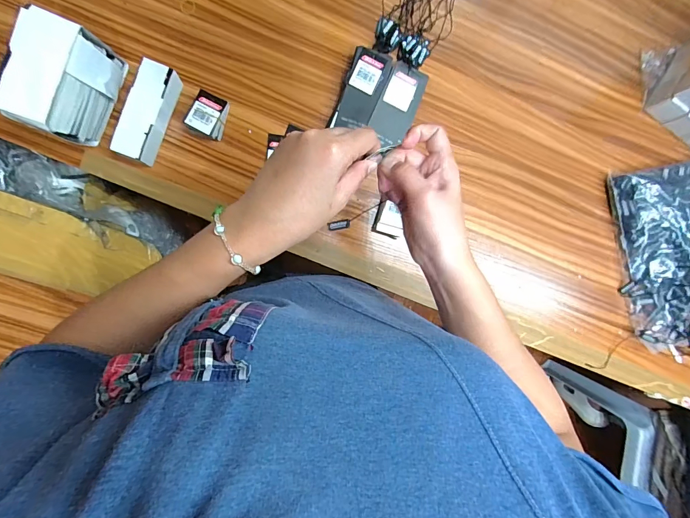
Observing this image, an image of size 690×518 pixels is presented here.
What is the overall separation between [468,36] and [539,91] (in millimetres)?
138

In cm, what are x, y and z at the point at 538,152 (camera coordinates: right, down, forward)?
(30.3, -16.7, 55.7)

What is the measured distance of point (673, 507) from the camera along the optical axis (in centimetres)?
102.1

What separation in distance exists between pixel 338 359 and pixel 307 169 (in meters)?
0.128

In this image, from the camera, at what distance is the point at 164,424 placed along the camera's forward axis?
161mm

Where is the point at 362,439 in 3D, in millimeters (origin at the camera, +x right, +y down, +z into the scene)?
(9, 94, 184)

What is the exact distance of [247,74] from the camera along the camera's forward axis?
0.498 metres

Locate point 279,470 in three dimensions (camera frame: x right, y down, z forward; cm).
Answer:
(-3.0, 9.5, 15.9)

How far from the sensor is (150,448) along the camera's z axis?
0.500 ft

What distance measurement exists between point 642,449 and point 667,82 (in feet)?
3.685

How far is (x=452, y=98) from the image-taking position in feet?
1.715

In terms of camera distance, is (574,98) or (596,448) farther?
(596,448)

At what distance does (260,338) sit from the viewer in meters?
0.205

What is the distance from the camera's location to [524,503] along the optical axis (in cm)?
16.9

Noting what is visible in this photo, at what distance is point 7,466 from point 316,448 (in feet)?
0.475

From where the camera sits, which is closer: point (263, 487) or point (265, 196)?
point (263, 487)

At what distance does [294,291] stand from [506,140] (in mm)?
405

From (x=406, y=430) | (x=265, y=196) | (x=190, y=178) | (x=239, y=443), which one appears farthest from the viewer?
(x=190, y=178)

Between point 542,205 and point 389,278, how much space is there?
0.888ft

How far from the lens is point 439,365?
223mm

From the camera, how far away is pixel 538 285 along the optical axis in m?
0.550

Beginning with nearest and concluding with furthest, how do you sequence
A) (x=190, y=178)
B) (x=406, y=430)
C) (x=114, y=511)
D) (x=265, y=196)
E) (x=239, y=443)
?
(x=114, y=511) → (x=239, y=443) → (x=406, y=430) → (x=265, y=196) → (x=190, y=178)

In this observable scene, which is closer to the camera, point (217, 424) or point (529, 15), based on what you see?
point (217, 424)
